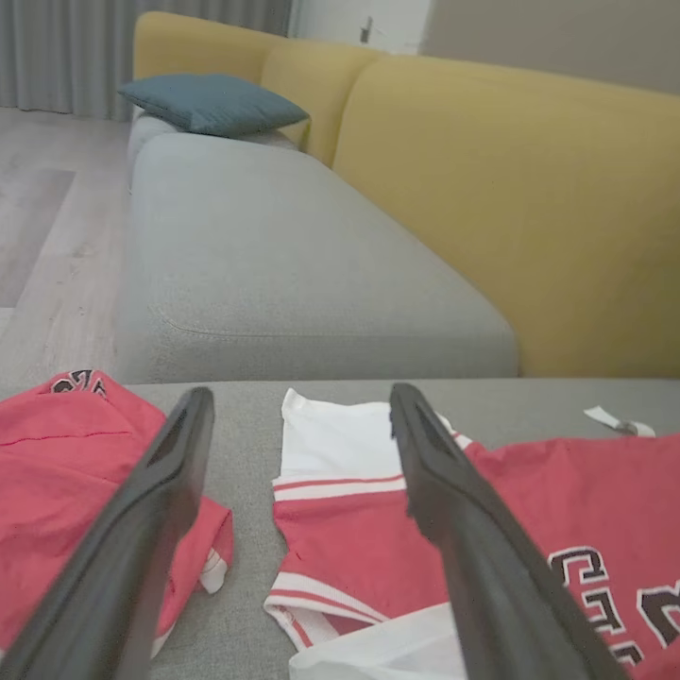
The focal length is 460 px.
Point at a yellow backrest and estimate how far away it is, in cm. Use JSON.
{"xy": [543, 188], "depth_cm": 71.4}
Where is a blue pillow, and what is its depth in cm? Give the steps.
Position in the image: (208, 102)
Endpoints: (119, 91), (307, 117)
Size in the image = √((307 − 119)² + (117 − 91)²) = 190 px
Real size ≈ 64.9 cm
Depth = focal length × real size / size in the image = 460 × 64.9 / 190 = 157.1 cm
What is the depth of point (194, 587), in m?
0.222
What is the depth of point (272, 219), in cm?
80.3
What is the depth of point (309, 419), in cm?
37.5
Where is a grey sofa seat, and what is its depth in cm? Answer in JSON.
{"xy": [280, 246], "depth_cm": 70.6}
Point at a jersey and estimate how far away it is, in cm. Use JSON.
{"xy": [543, 510], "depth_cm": 32.0}
